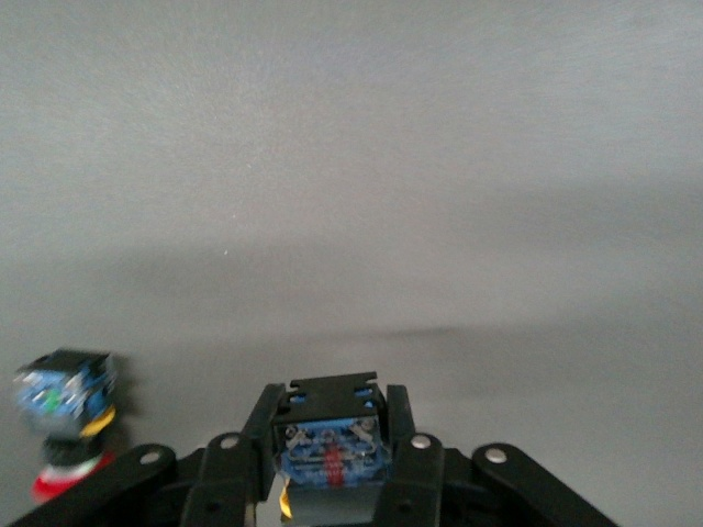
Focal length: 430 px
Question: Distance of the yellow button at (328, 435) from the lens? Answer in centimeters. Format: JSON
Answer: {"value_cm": 13.0}

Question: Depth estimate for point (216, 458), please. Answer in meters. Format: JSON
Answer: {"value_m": 0.110}

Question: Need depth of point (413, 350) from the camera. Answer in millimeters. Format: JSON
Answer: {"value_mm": 239}

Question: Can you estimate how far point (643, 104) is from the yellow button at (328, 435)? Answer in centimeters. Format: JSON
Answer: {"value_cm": 20.4}

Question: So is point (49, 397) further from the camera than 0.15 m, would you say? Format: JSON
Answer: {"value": true}

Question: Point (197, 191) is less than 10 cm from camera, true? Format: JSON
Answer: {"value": false}

